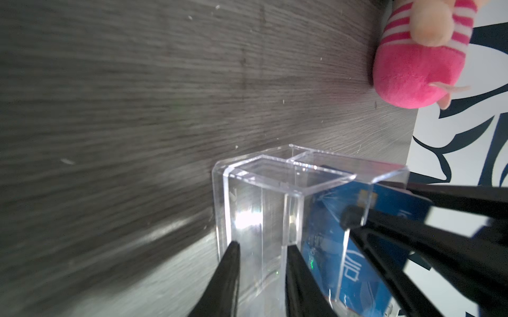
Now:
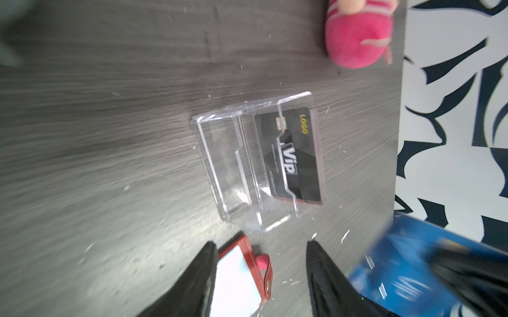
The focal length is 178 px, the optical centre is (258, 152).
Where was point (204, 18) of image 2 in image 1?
[245, 24]
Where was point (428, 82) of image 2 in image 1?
[441, 116]
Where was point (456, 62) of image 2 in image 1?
[476, 101]
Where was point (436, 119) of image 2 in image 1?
[444, 155]
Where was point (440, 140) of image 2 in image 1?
[444, 177]
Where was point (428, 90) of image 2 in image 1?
[441, 125]
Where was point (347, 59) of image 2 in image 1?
[402, 98]
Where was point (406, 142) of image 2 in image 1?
[411, 173]
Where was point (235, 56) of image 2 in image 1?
[277, 87]
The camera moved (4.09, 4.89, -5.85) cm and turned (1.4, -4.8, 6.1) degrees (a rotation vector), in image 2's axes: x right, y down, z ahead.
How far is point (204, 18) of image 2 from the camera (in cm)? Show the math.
Same point in image 1: (245, 24)
Lens distortion: small, but non-square pixels can throw off triangulation
Depth by eye ≈ 15.2 cm
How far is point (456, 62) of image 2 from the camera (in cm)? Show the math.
Same point in image 1: (476, 101)
Lens distortion: small, but non-square pixels can throw off triangulation
Depth by eye ≈ 42.6 cm
